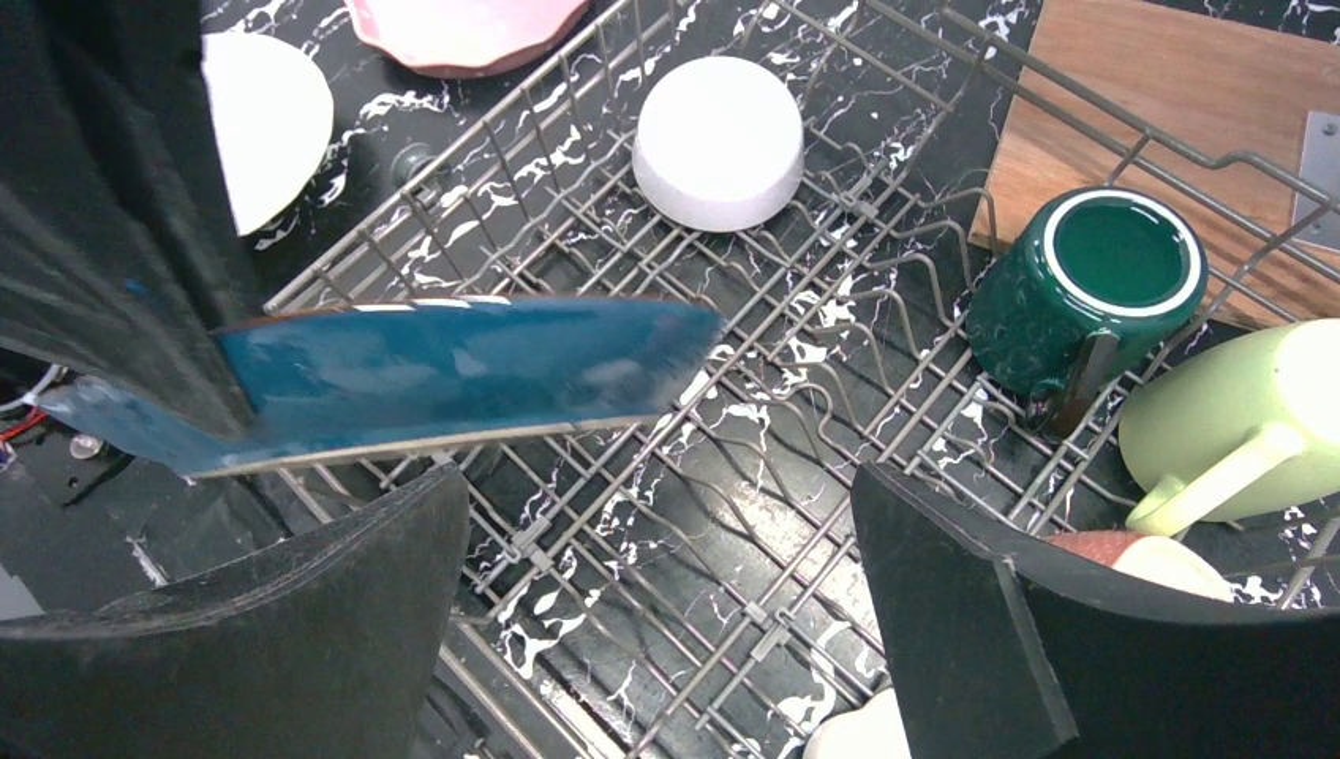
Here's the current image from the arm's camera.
Q: If the green mug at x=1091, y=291 gets towed away from the middle of the image, which side goes last, left or right?
A: Left
Q: Which way should the green mug be pushed to move it toward the nearest side edge of the photo, left or right?
A: Right
